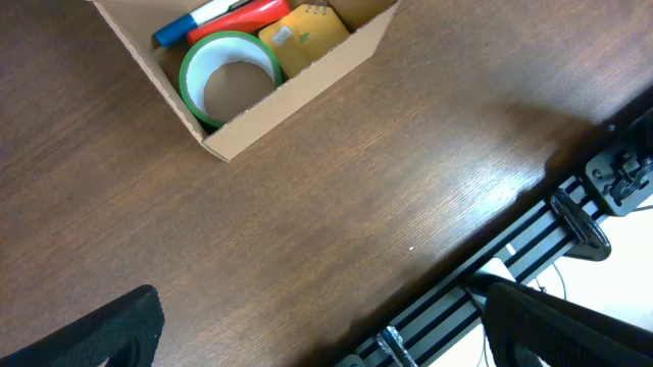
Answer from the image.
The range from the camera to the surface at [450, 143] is thirty-six centimetres.
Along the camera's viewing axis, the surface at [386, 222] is thirty-five centimetres out.
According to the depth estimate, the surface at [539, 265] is thirty-four centimetres from the camera.
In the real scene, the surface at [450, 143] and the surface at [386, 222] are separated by eleven centimetres, point to point.
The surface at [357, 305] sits thirty-four centimetres from the camera.
